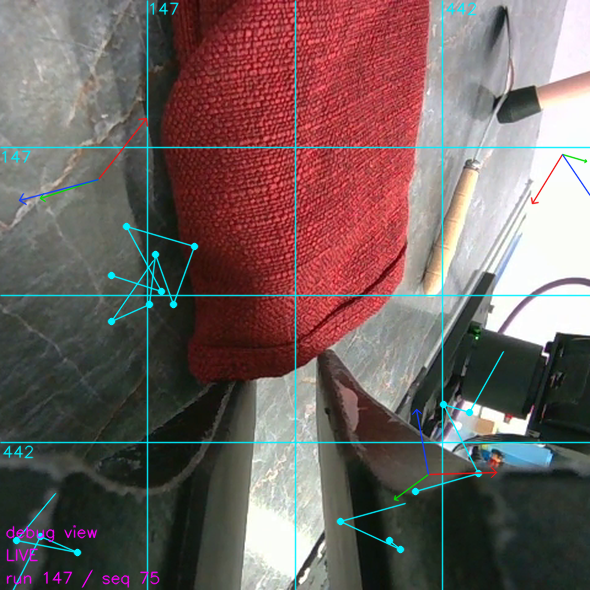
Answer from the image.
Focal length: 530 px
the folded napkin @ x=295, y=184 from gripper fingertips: 63 millimetres
